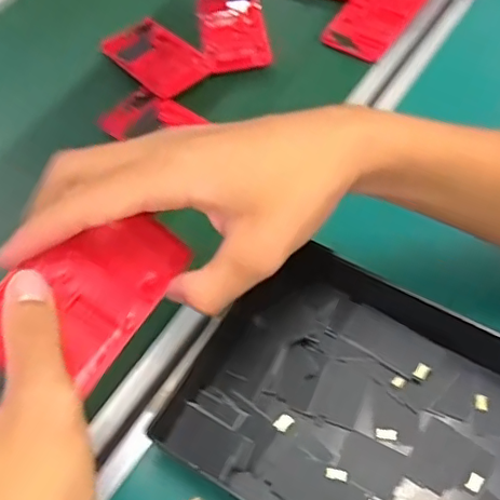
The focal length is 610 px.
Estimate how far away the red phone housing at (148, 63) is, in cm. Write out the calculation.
Opposite edges: (123, 30), (192, 87)
Actual span ≈ 8.5 cm
Span in the image = √((192 − 123)² + (87 − 30)²) = 89 px
Depth = focal length × actual span ÷ span in the image = 610 × 8.5 ÷ 89 = 58.3 cm
